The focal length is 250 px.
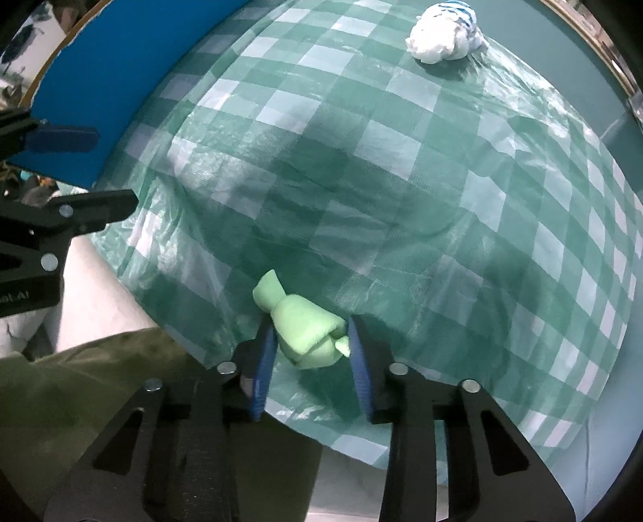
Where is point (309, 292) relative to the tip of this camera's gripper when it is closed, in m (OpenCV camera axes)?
(-0.002, -0.019, 0.002)

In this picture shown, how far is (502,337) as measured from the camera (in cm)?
11.5

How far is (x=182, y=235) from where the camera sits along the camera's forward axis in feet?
0.468

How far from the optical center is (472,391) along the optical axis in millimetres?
60

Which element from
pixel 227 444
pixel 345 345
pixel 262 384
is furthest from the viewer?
pixel 345 345

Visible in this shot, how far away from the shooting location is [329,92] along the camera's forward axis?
0.138m

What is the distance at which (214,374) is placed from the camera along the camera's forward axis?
0.072m

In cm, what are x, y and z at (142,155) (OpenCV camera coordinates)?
(-13.7, -8.4, 15.4)

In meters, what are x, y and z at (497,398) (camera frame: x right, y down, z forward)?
(0.124, 0.092, 0.110)

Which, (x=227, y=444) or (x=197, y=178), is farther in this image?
(x=197, y=178)

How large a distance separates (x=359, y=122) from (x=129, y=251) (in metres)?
0.183

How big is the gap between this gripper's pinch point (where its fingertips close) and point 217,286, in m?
0.060

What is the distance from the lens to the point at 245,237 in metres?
0.138

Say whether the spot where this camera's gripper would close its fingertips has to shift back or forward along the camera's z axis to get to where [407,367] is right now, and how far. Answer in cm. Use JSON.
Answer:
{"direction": "back", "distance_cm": 5.3}

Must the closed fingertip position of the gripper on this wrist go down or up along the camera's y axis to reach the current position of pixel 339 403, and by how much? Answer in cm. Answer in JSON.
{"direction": "down", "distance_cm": 4.6}

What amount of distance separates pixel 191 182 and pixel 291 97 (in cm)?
8.8

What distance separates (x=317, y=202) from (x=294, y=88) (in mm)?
88

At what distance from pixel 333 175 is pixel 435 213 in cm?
6.2

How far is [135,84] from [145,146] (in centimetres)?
7.0

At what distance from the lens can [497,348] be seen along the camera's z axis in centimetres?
11.4

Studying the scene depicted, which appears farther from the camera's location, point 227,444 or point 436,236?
point 436,236

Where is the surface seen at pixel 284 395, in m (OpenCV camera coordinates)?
(-0.016, 0.079, 0.128)

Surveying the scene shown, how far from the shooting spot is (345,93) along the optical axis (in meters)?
0.137

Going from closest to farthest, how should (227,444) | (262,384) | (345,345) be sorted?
(227,444) → (262,384) → (345,345)

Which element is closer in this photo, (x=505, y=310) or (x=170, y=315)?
(x=505, y=310)

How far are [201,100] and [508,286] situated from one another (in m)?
0.252

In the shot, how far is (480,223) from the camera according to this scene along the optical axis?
0.399 ft
